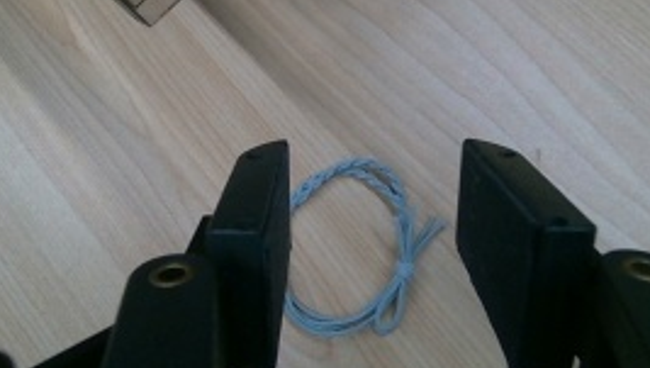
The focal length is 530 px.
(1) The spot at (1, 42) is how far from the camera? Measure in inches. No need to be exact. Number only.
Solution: 8
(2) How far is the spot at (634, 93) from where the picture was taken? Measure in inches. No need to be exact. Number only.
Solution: 8
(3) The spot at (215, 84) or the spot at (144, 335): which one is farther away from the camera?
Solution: spot at (215, 84)
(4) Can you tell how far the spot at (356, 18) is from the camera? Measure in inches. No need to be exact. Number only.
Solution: 8
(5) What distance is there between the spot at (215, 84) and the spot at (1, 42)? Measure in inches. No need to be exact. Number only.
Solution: 4
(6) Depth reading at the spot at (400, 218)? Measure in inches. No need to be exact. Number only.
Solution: 7
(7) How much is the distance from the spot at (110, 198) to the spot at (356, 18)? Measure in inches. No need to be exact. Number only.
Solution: 5
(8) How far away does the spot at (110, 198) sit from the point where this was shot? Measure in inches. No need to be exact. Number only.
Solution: 8
